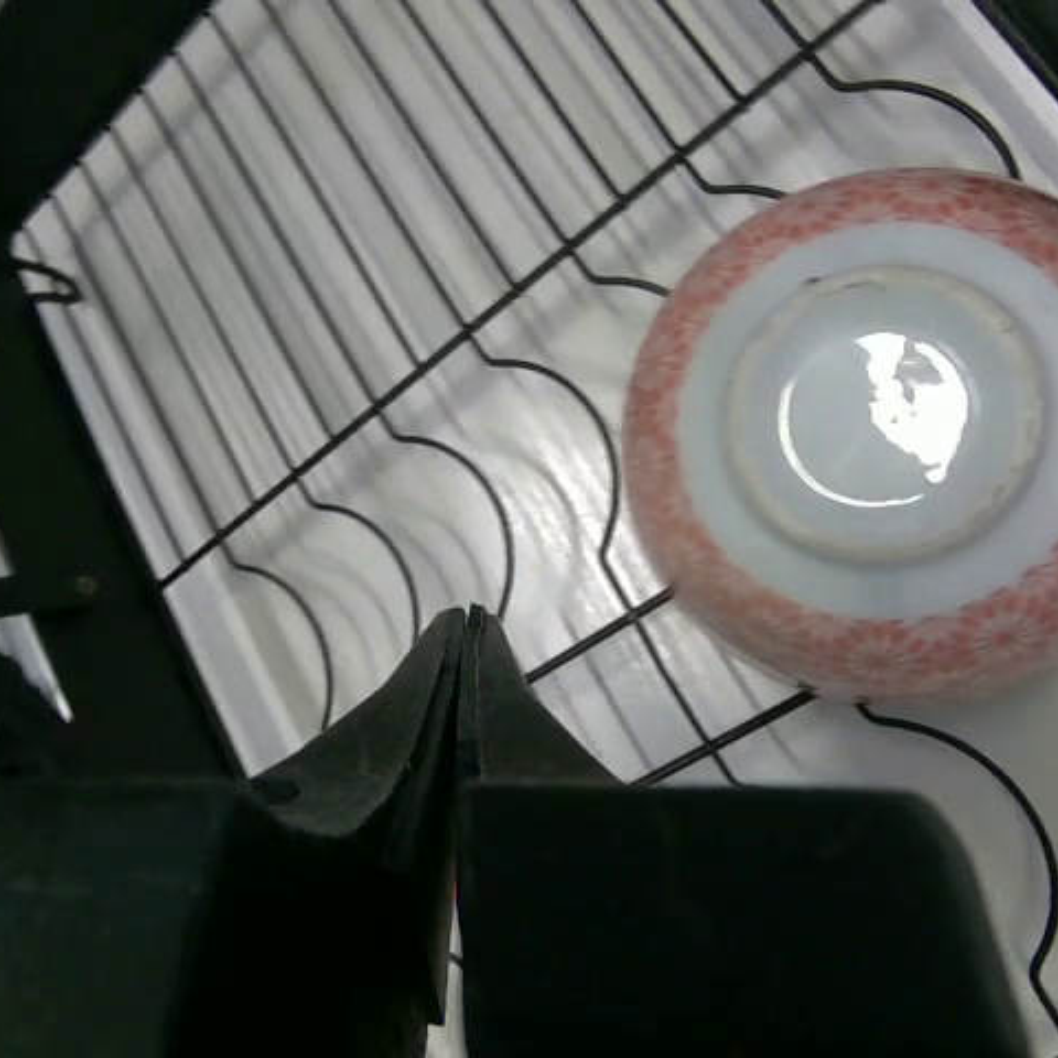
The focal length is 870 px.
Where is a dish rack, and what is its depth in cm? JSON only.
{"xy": [375, 243], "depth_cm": 26.9}
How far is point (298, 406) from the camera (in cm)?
28.4
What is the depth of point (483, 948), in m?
0.030
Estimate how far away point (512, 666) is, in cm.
11.5
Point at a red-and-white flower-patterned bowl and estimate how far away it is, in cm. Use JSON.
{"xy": [904, 424], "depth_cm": 14.3}
